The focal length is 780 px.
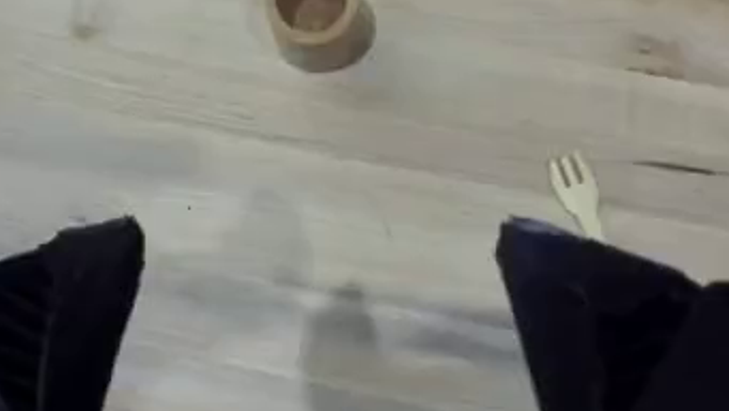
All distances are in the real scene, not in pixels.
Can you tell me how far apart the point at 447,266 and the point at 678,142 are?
0.169 metres

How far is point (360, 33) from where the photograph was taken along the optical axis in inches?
19.40

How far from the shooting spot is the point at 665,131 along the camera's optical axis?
20.37 inches

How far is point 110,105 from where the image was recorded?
520 millimetres

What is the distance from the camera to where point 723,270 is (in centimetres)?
50.6

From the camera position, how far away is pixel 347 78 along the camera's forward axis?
521 mm

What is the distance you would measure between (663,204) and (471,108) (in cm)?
13.6

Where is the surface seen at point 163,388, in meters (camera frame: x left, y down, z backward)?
(0.129, 0.117, -0.498)

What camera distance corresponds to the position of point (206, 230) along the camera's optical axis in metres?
0.510

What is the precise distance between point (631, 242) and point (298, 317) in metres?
0.217

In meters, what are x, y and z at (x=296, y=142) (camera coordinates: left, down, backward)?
(0.046, -0.042, -0.516)

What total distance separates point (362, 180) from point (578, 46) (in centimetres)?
16.8

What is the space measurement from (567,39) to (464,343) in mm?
211

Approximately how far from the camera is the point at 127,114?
1.704ft

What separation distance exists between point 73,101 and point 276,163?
0.146m

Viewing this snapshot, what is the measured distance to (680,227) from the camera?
1.672ft

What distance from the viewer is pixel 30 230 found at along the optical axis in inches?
20.09

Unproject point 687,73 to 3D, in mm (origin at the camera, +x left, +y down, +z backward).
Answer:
(-210, -86, -522)
